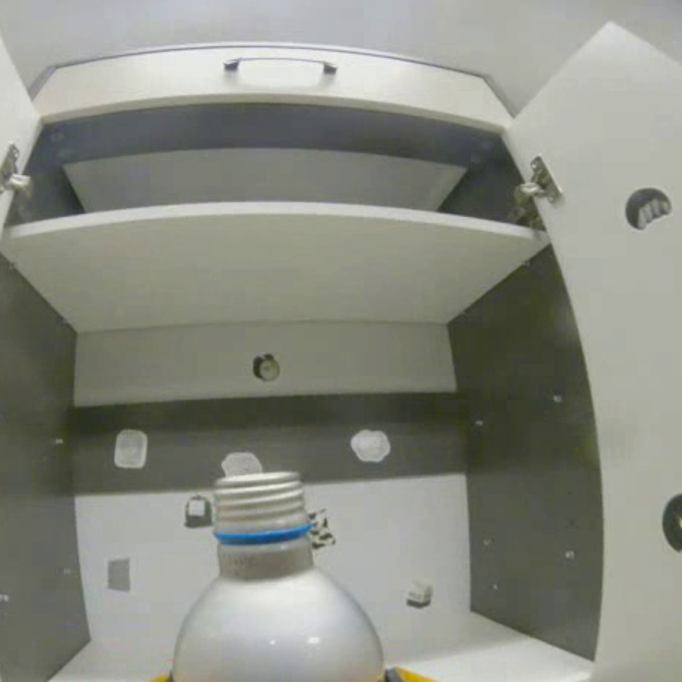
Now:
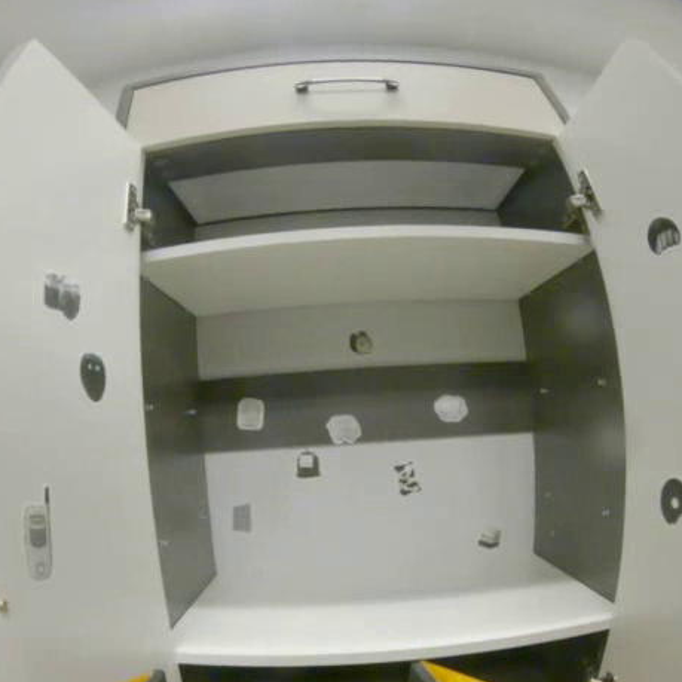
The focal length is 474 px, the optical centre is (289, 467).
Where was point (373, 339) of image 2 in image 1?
[281, 363]
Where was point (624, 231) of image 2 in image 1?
[593, 213]
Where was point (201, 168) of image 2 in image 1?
[104, 148]
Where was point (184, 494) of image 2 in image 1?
[48, 544]
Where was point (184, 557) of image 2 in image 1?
[42, 620]
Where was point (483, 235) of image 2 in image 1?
[422, 220]
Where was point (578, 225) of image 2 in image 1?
[529, 218]
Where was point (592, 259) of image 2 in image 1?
[546, 256]
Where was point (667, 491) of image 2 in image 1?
[673, 510]
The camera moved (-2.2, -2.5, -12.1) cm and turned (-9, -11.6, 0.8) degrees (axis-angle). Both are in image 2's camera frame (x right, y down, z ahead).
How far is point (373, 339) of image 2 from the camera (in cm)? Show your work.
Same point in image 1: (281, 363)
Lens distortion: too large to triangulate
Estimated depth ≈ 65.0 cm
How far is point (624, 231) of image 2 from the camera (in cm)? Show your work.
Same point in image 1: (593, 213)
Lens distortion: too large to triangulate
Estimated depth ≈ 29.7 cm
